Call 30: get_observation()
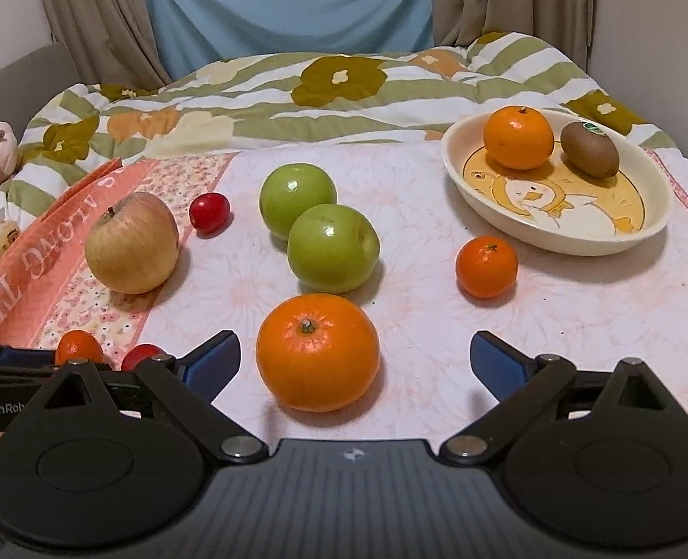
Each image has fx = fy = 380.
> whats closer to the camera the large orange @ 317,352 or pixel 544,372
pixel 544,372
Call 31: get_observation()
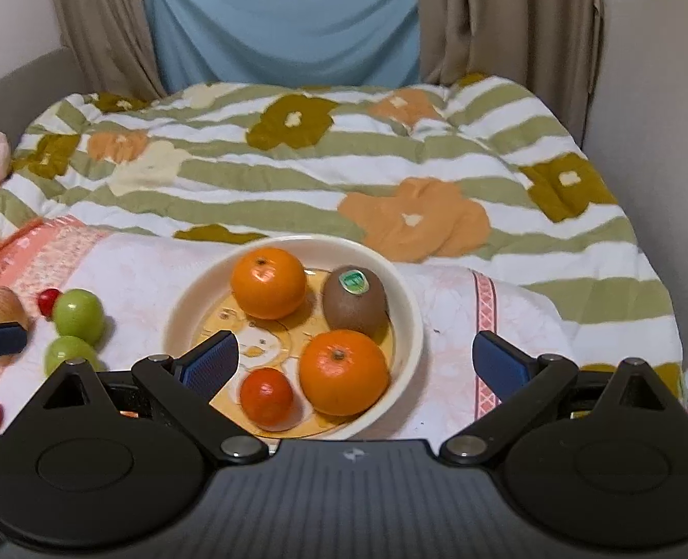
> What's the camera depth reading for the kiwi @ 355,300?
28.0 cm
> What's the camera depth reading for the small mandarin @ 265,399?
23.3 cm
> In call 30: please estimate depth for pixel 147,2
114.4 cm
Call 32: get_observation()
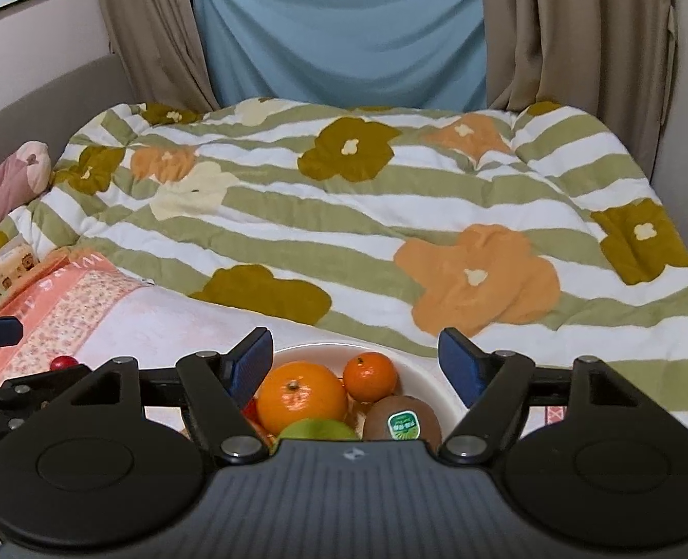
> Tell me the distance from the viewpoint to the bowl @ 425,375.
25.8 cm
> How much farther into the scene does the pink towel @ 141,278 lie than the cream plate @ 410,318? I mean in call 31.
9.6 cm
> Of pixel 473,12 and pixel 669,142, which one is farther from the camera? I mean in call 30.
pixel 473,12
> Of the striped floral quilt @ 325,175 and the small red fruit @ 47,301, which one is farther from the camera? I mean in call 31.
the striped floral quilt
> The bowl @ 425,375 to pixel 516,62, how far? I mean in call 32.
98.1 cm
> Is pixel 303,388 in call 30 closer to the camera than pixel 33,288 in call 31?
yep
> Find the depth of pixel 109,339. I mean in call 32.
35.9 cm
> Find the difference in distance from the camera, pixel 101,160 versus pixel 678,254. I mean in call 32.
51.8 cm
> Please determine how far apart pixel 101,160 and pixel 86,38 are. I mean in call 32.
78.4 cm
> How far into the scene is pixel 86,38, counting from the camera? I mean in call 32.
115.5 cm
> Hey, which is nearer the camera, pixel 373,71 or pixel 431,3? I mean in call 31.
pixel 431,3
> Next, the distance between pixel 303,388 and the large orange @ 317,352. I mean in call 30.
1.7 cm
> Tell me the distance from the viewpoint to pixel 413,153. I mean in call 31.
79.3 cm
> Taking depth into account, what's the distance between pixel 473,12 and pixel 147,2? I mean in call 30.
131.5 cm
